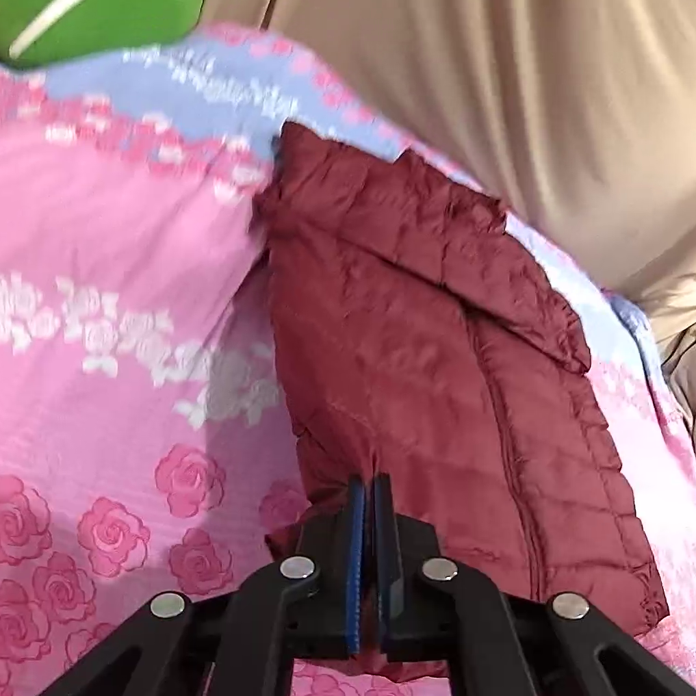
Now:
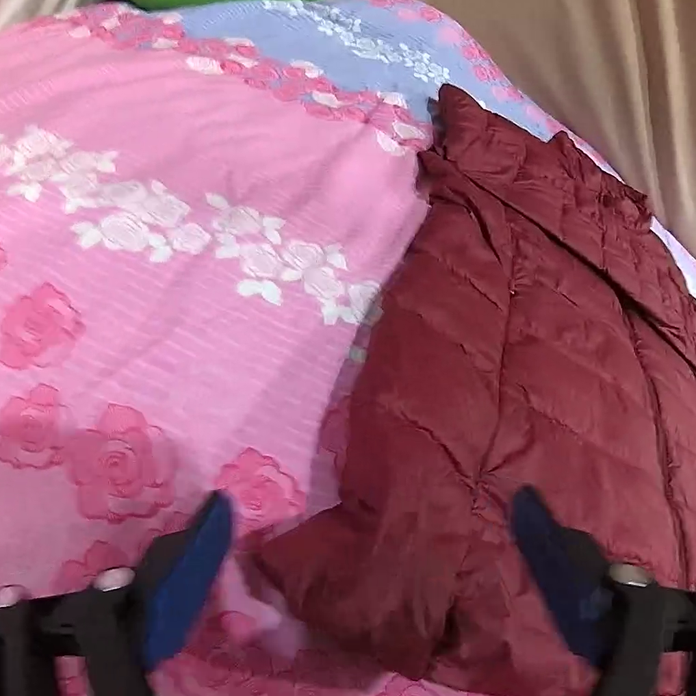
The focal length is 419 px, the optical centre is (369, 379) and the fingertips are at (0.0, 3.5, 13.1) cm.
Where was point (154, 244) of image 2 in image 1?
[16, 334]
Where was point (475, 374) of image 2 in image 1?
[302, 406]
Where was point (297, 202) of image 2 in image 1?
[132, 274]
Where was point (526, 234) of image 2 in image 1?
[358, 262]
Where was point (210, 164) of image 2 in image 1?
[59, 246]
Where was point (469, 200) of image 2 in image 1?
[303, 237]
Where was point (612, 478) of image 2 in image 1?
[442, 483]
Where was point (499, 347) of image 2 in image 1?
[326, 377]
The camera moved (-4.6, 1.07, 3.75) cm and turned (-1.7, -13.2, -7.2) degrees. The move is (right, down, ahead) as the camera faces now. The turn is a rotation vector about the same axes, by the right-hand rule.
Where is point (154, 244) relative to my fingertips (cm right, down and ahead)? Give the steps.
In image 1: (16, 334)
Lens distortion: too large to triangulate
Estimated depth: about 16.8 cm
Right of the camera: about -10.0 cm
Down from the camera: about -6.2 cm
From the fingertips = (right, down, depth) - fingertips = (-10.0, -6.2, 16.8) - (0.0, 3.5, 13.1) = (-10.0, -9.7, 3.7) cm
Is that point where the fingertips would close? no
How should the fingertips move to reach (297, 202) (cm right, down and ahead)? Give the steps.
In image 1: (132, 274)
Lens distortion: too large to triangulate
Estimated depth: about 23.1 cm
Right of the camera: about -4.3 cm
Down from the camera: about -10.5 cm
From the fingertips = (right, down, depth) - fingertips = (-4.3, -10.5, 23.1) - (0.0, 3.5, 13.1) = (-4.3, -14.0, 10.0) cm
Is that point where the fingertips would close? no
